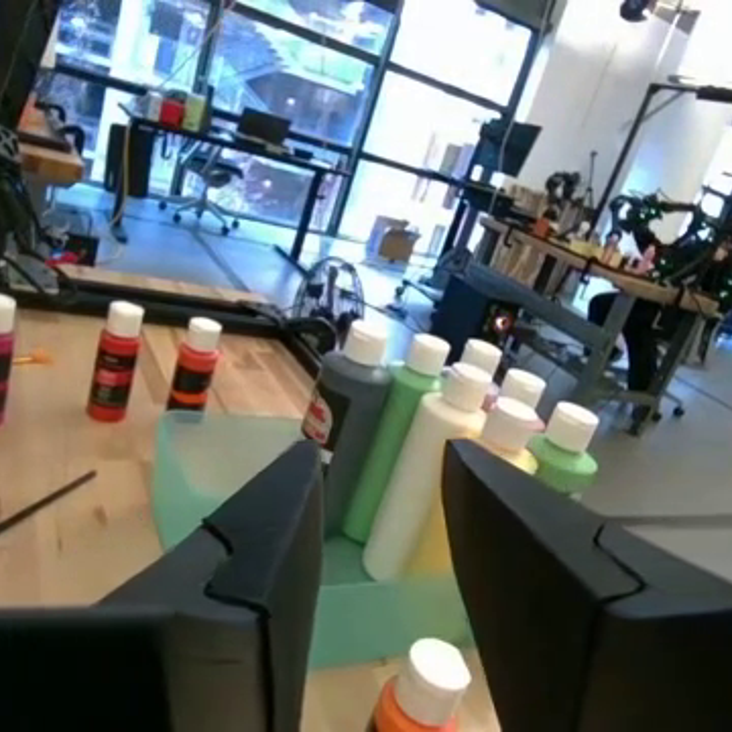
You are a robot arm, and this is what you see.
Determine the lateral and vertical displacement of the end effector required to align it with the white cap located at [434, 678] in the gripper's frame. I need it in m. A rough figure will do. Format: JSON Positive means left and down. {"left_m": -0.03, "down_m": 0.15}
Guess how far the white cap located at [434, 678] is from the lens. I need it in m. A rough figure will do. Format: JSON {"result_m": 0.26}
